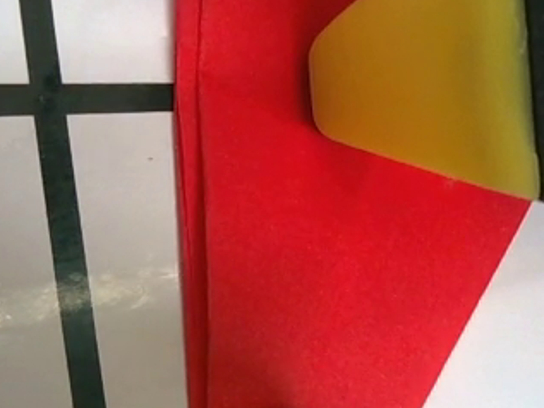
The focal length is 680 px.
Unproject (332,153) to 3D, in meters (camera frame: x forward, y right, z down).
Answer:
(0.107, 0.010, -0.008)

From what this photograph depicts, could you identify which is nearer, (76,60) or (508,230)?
(76,60)

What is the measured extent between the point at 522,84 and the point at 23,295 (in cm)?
6.2

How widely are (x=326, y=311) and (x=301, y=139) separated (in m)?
0.026

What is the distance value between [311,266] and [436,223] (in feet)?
0.089

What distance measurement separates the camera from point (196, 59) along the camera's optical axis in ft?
0.316

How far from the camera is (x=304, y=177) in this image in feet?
0.340

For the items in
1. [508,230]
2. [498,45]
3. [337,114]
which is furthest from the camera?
[508,230]

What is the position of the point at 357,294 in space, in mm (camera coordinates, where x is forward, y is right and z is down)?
(106, 14, 14)

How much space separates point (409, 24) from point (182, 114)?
1.28 inches

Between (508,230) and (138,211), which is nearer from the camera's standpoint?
(138,211)

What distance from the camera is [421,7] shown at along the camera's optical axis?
82 mm

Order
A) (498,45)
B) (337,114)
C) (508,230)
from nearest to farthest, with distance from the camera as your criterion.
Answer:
(498,45) < (337,114) < (508,230)

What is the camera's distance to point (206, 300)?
0.093 metres

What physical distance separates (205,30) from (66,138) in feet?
0.085

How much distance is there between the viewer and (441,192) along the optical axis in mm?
118

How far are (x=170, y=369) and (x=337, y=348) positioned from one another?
2.7 cm

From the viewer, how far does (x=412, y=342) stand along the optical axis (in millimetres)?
111

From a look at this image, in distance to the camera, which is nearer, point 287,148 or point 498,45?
point 498,45

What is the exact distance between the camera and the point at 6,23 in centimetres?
8.4

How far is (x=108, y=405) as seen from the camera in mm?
85

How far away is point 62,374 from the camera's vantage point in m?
0.083

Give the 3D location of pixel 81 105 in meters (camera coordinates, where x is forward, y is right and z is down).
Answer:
(0.088, -0.024, -0.013)
